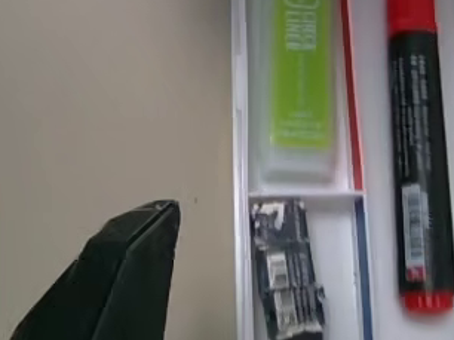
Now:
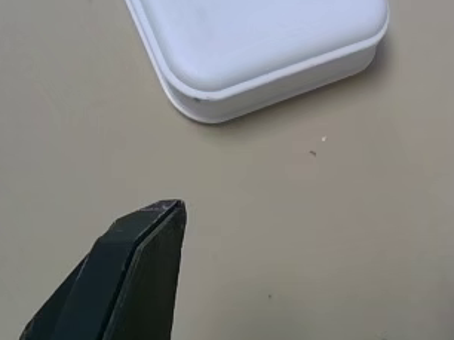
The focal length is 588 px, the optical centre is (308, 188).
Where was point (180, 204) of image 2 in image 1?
on the gripper
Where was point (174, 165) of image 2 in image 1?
out of view
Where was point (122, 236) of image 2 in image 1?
on the gripper
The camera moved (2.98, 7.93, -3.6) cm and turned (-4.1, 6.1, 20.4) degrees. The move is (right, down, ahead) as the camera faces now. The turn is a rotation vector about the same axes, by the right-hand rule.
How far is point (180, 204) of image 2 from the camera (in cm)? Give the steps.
Match in image 1: it moves with the camera, so can't triangulate
Depth ≈ 11.8 cm
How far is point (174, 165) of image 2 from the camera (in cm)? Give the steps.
Match in image 1: out of view, so can't triangulate
Depth ≈ 20.9 cm
